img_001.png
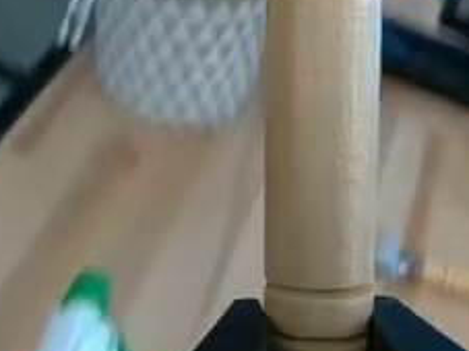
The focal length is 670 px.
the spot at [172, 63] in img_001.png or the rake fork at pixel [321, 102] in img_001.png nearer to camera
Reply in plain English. The rake fork at pixel [321, 102] in img_001.png is nearer.
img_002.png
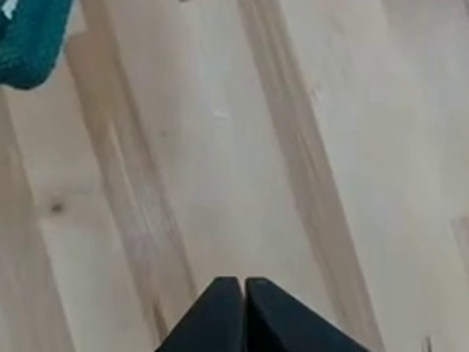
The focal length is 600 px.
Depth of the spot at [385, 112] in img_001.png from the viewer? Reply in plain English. About 0.584 meters from the camera.
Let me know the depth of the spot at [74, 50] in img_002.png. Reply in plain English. Roughly 0.272 meters from the viewpoint.
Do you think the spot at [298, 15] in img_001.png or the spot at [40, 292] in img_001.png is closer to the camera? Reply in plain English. The spot at [298, 15] in img_001.png.
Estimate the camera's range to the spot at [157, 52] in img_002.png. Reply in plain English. Roughly 0.274 meters from the viewpoint.
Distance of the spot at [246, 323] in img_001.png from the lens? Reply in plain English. Close to 0.093 meters.
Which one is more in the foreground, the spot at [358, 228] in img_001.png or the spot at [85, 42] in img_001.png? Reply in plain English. The spot at [358, 228] in img_001.png is the nearer one.
